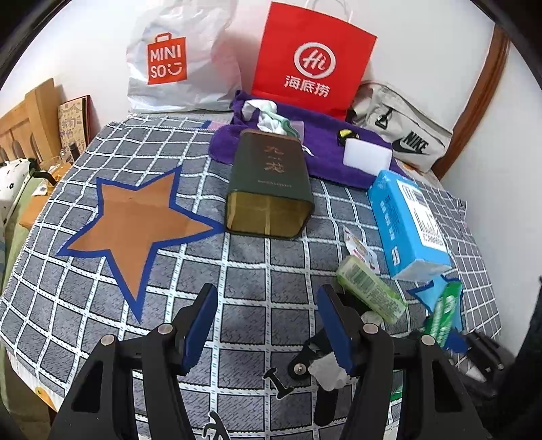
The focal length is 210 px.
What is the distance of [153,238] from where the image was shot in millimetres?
189

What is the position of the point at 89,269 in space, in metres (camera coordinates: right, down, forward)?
(-0.179, 0.034, 0.150)

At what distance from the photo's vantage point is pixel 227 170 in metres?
0.27

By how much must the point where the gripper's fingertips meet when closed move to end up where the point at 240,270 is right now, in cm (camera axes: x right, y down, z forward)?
(-2.5, -0.2, 6.2)

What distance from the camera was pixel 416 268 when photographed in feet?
0.65

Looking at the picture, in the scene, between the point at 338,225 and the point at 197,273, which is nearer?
the point at 197,273

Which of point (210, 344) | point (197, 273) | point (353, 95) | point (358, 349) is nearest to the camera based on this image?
point (358, 349)

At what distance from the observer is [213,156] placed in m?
0.27

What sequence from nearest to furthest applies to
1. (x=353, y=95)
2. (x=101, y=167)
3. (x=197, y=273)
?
(x=197, y=273) < (x=101, y=167) < (x=353, y=95)

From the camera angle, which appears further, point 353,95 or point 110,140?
point 353,95

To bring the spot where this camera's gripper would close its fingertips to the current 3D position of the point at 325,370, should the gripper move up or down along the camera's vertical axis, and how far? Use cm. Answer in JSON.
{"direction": "down", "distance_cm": 7.0}

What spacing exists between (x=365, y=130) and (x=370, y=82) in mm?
133

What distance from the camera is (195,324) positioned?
0.08 m

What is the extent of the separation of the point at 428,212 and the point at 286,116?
334 mm

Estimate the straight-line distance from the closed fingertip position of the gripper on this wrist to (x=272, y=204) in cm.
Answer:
8.0

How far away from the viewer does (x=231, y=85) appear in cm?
33.7

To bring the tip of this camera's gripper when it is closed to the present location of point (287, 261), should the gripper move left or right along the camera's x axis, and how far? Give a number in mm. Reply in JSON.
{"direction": "right", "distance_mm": 20}

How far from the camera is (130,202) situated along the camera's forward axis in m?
0.20

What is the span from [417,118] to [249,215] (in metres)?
0.52

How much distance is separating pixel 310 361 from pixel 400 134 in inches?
20.57

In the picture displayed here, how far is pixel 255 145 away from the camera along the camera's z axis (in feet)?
0.70

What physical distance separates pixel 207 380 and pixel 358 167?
1.173 feet

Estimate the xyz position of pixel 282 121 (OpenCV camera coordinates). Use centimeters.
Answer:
(2.2, -17.5, 28.4)

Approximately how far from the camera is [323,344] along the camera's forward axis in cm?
16.5

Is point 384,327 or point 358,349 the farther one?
point 384,327

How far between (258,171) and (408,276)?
0.709ft

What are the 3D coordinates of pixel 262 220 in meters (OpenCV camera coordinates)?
(-0.005, -0.014, 0.200)
